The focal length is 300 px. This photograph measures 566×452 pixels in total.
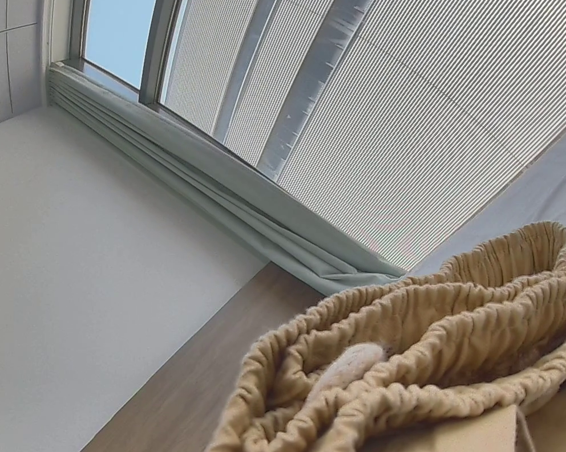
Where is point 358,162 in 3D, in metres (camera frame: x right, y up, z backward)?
(0.286, 0.251, -1.144)

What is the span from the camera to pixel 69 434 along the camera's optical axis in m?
0.635

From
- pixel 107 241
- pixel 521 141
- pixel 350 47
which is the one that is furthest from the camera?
pixel 107 241

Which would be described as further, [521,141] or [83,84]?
[83,84]

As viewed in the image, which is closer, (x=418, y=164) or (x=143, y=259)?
(x=418, y=164)

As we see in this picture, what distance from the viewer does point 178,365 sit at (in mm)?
922

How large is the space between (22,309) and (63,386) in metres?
0.361

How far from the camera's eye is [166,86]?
1563mm

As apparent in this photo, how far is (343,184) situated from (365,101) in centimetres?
33.0

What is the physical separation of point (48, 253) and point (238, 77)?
43.45 inches

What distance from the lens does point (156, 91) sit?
1604 millimetres

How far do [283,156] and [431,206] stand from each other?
639 millimetres

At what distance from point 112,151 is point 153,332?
1.191m

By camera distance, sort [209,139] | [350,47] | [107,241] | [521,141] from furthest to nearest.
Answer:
1. [209,139]
2. [107,241]
3. [350,47]
4. [521,141]

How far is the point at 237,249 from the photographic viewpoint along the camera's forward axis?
1.439 metres

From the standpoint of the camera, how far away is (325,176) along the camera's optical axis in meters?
1.238

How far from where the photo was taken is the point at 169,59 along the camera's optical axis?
1.461 m

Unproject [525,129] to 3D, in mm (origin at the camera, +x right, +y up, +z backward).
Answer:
(766, 360, -802)

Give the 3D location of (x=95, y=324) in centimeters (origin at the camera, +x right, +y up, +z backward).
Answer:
(-69.9, -32.6, -94.0)

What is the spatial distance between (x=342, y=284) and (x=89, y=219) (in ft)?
3.904

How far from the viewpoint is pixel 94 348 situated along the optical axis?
34.38 inches

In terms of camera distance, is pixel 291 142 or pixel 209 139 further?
pixel 209 139

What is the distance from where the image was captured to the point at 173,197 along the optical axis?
1539mm
